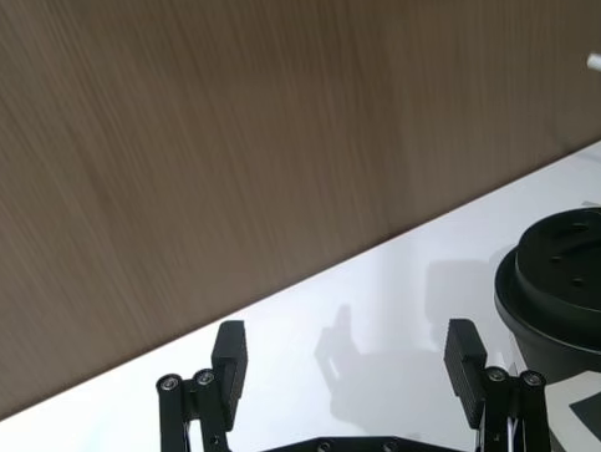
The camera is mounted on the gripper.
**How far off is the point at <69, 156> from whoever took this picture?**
32.0 cm

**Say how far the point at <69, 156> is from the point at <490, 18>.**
35.0 cm

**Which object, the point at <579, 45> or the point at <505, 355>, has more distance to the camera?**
The point at <579, 45>

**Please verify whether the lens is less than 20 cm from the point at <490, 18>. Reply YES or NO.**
NO

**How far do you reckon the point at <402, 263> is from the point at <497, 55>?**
20.5 cm

